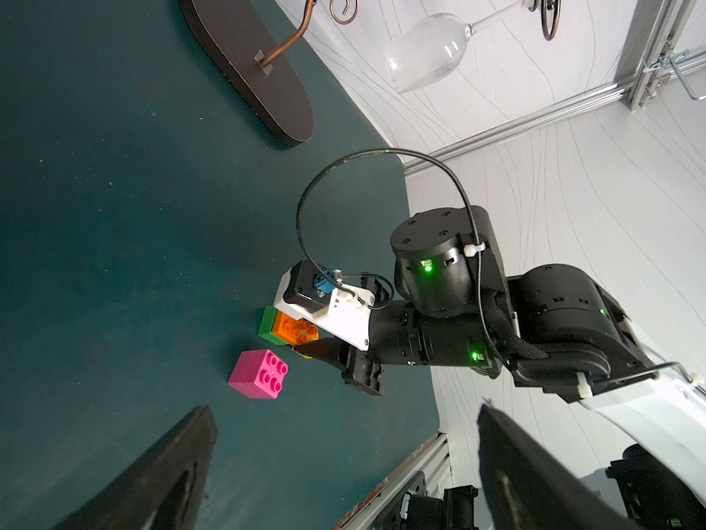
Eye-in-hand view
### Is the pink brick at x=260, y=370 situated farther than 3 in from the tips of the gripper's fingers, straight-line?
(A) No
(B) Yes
B

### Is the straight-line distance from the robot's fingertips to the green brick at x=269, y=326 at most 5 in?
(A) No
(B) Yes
A

